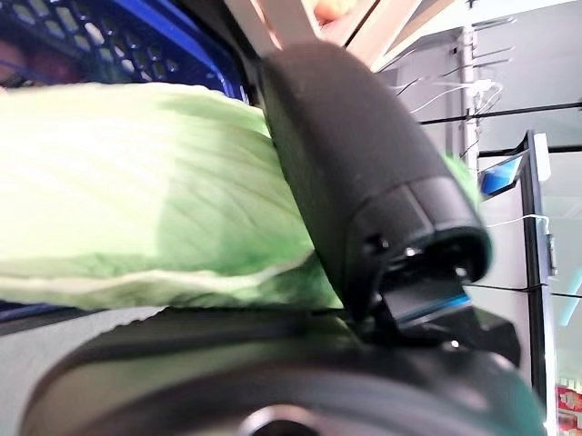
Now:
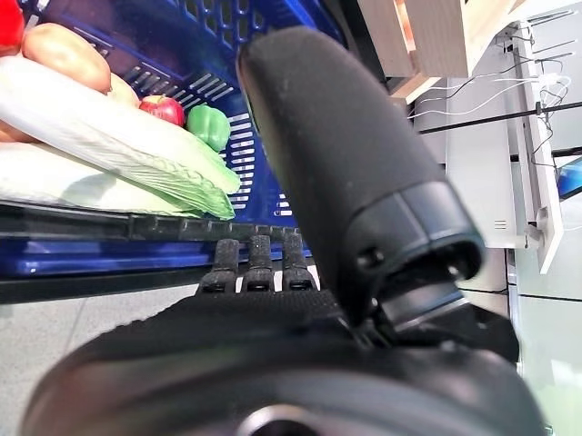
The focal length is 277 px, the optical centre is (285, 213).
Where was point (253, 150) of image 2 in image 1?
hidden
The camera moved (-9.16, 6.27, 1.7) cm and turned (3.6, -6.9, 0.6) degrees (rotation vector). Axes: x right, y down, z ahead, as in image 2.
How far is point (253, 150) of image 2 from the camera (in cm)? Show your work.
Match in image 1: hidden, so can't triangulate
Depth ≈ 41.9 cm
